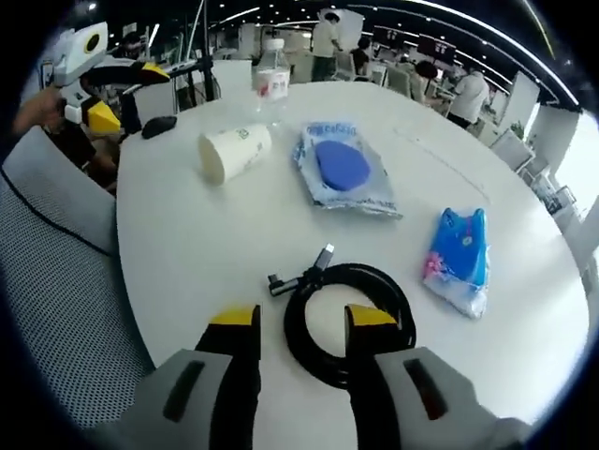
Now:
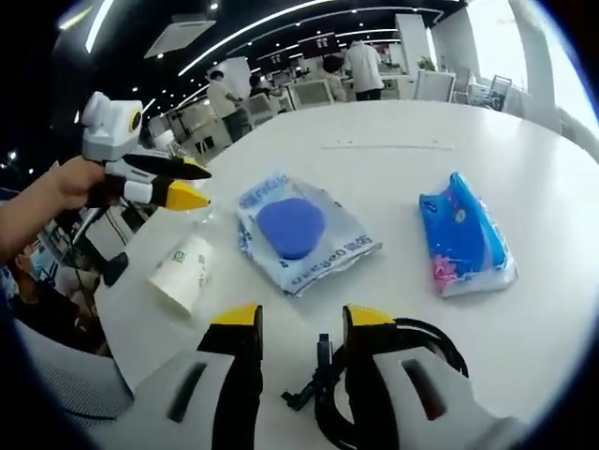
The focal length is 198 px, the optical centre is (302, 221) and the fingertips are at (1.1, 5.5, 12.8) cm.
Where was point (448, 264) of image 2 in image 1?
[439, 264]
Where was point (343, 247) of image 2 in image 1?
[375, 200]
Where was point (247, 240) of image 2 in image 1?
[301, 155]
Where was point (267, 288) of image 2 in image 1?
[299, 194]
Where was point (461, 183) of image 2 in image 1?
[482, 219]
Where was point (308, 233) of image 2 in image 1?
[352, 177]
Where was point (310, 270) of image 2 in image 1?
[343, 198]
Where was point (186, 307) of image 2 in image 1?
[225, 177]
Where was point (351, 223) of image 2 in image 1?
[388, 190]
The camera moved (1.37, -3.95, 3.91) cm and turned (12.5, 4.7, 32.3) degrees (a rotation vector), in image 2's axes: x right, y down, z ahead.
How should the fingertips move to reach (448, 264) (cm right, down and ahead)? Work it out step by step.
In image 1: (439, 264)
Lens distortion: too large to triangulate
Estimated depth ≈ 14.0 cm
Right of the camera ≈ 13.2 cm
Down from the camera ≈ 3.9 cm
Offset = (right, down, depth) − fingertips = (13.2, 3.9, 14.0) − (1.1, 5.5, 12.8) = (12.1, -1.6, 1.2) cm
Between the fingers? no
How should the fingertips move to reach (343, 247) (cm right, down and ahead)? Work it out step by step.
In image 1: (375, 200)
Lens distortion: too large to triangulate
Estimated depth ≈ 18.9 cm
Right of the camera = (x − centre x) × depth / focal length = (343 − 302) × 18.9 / 198 = 3.9 cm
Down from the camera = (y − centre y) × depth / focal length = (247 − 221) × 18.9 / 198 = 2.5 cm
Offset = (right, down, depth) − fingertips = (3.9, 2.5, 18.9) − (1.1, 5.5, 12.8) = (2.8, -3.0, 6.1) cm
Between the fingers? no
